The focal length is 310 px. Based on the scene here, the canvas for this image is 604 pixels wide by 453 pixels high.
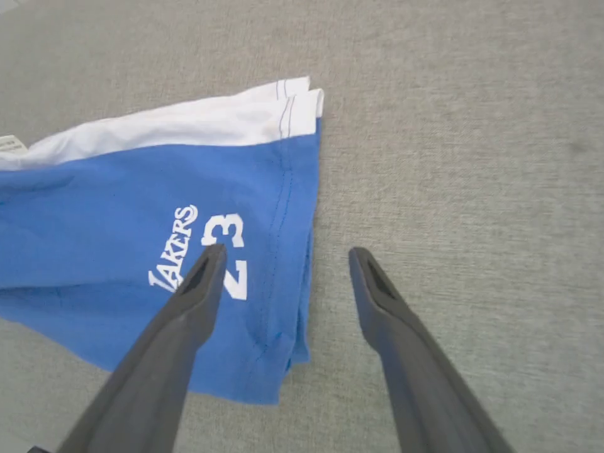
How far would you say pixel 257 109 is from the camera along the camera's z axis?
0.171m

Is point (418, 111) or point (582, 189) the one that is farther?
point (418, 111)

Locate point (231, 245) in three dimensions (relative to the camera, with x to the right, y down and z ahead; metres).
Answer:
(-0.036, 0.010, 0.160)

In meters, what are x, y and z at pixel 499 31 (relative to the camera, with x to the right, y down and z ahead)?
(0.103, -0.101, 0.165)

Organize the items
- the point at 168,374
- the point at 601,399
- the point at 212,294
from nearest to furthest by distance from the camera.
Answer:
the point at 168,374 → the point at 212,294 → the point at 601,399

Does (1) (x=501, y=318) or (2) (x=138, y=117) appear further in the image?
(2) (x=138, y=117)

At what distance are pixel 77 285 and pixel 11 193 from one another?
10.4 centimetres

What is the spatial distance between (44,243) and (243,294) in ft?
0.473

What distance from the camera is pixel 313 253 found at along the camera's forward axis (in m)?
0.159

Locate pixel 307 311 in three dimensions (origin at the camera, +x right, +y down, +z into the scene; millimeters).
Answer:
(3, 41, 153)

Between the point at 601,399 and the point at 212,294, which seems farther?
the point at 601,399

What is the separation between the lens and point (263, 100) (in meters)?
0.176

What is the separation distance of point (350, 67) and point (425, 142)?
0.064 m

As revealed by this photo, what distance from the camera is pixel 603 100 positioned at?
5.72 inches

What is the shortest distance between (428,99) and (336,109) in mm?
47

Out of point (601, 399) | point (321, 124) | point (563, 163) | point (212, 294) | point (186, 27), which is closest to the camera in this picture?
point (212, 294)

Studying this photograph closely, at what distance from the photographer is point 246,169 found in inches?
6.60

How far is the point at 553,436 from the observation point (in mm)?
121

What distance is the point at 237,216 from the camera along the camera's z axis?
16.2 centimetres

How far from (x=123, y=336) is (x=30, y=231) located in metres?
0.111

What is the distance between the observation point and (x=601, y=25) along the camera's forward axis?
0.155 m

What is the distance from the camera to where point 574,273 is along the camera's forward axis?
13.2 centimetres

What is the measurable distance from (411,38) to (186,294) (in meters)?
0.181
